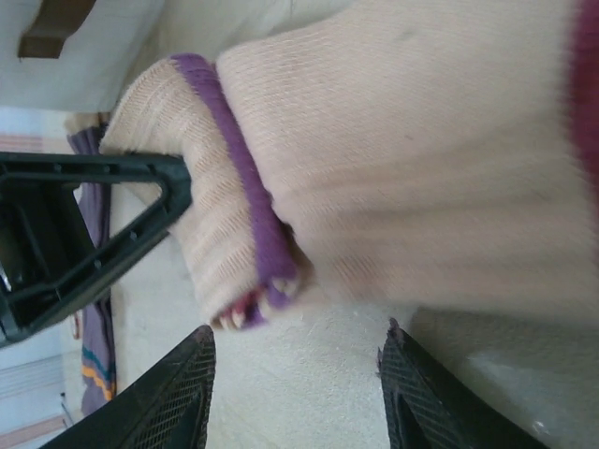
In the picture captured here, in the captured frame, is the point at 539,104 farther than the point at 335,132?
No

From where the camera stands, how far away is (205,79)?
4.93 inches

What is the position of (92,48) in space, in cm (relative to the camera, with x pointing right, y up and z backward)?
(-12.2, 10.4, -21.8)

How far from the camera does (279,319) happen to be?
142 mm

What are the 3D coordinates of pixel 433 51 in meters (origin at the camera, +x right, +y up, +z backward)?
(0.033, 0.041, -0.088)

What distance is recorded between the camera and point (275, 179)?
111mm

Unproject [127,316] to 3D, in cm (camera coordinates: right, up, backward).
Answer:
(-14.0, -7.8, -30.3)

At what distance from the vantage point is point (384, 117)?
0.098 meters

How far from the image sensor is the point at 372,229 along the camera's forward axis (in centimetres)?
10.0

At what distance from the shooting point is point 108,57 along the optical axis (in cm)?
23.1

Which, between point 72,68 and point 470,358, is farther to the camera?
point 72,68

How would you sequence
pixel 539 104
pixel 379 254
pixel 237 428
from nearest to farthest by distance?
pixel 539 104 → pixel 379 254 → pixel 237 428

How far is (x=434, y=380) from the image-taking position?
0.226 feet

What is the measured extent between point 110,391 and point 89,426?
34.5 cm

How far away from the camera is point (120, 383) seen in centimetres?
33.7

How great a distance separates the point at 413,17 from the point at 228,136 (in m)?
0.063

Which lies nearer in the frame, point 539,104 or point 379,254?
point 539,104

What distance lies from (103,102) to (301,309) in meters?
0.243

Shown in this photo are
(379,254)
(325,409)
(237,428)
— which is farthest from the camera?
(237,428)

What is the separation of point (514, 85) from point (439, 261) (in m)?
0.042

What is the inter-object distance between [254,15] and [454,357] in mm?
136

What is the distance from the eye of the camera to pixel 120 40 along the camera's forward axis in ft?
0.727

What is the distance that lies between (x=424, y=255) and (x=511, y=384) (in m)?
0.033
